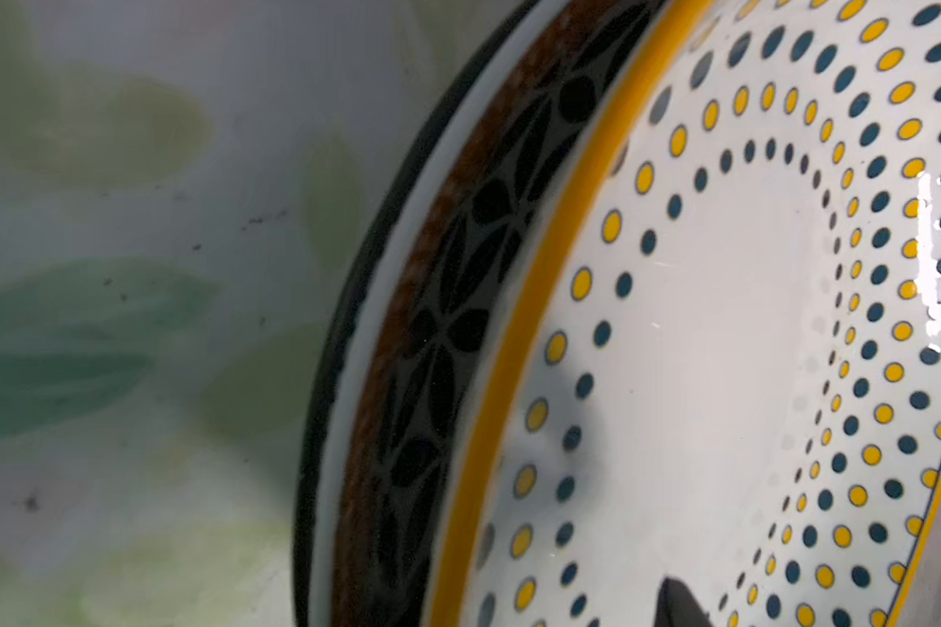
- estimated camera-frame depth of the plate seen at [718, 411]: 15.7 cm.
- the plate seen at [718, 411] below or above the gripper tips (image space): Above.
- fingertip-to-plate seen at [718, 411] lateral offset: Right 4.5 cm.
